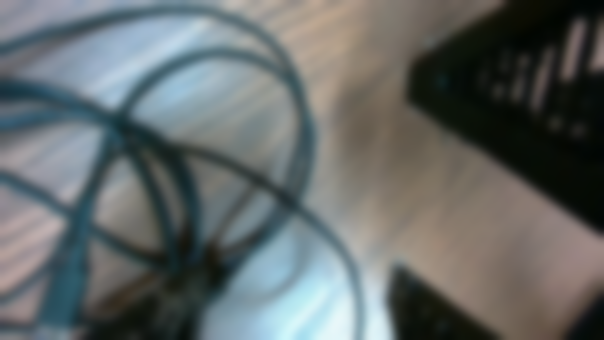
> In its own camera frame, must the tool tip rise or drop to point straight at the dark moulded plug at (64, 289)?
Down
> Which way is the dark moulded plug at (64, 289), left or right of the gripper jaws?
Left
